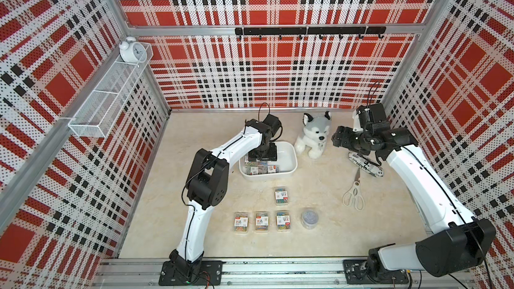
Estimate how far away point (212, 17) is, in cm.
89.2
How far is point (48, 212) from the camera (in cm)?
59.2
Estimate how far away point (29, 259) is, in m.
0.544
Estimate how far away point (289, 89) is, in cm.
121.3
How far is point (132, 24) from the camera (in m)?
0.899
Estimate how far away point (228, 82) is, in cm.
116.0
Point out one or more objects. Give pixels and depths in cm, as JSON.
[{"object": "square paper clip box", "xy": [283, 219], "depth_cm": 84.4}, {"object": "paper clip box", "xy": [242, 218], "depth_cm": 84.3}, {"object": "paper clip box", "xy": [262, 218], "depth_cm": 84.7}, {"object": "round clear paper clip jar", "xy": [309, 218], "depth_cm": 84.2}, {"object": "black hook rail", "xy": [320, 32], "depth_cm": 91.2}, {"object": "white alarm clock", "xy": [131, 51], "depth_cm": 81.0}]
